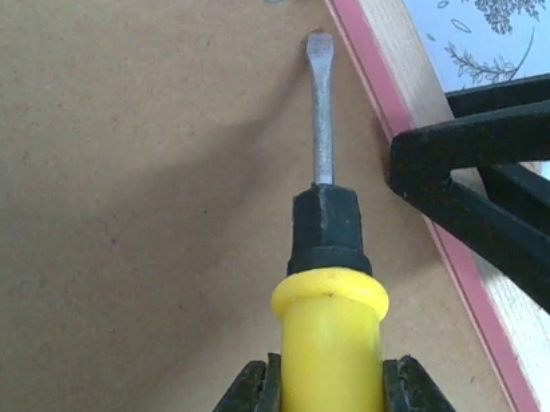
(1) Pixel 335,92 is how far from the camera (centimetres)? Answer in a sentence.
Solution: The z-distance from the camera to pixel 335,92 is 14.1 centimetres.
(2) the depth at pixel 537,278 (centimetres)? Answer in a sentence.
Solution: From the viewpoint of this photo, pixel 537,278 is 12.2 centimetres away.
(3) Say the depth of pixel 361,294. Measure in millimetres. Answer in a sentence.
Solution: Relative to the camera, pixel 361,294 sits at a depth of 90 millimetres.
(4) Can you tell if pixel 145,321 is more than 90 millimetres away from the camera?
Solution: Yes
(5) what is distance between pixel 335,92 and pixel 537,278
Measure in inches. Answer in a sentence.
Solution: Between pixel 335,92 and pixel 537,278, the distance is 2.5 inches.
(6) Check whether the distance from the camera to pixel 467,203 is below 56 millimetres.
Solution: No
